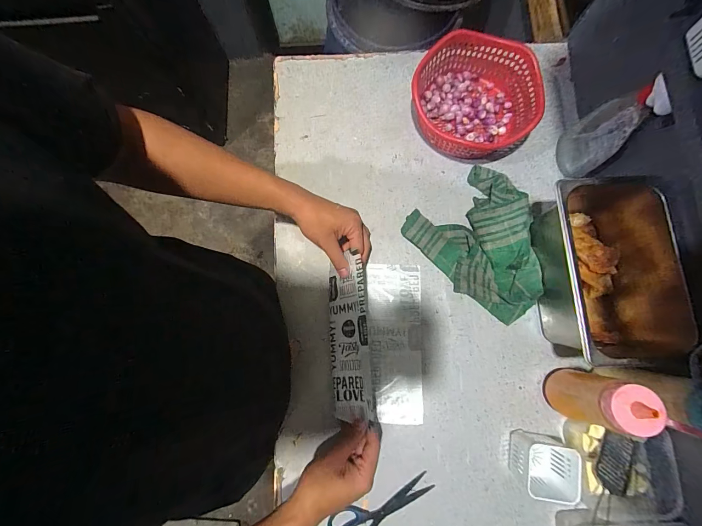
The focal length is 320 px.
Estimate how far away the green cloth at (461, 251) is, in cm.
56.0
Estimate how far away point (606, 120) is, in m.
0.482
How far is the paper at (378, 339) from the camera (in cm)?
51.2
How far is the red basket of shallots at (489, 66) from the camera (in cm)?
59.3
